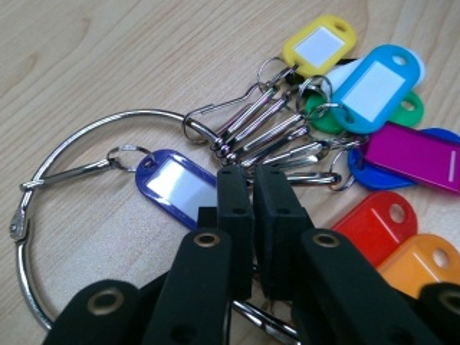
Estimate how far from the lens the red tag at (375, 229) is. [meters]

Maybe 0.103 meters.

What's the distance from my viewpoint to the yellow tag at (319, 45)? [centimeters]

The yellow tag at (319, 45) sits about 13.6 centimeters away.

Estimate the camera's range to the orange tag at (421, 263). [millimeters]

It's 98 millimeters away.

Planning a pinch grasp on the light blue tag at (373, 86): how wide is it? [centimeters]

Around 2.2 centimeters across.

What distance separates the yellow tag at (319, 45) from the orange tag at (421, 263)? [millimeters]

approx 95 millimeters

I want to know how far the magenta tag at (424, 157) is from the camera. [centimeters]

It's 11.2 centimeters away.

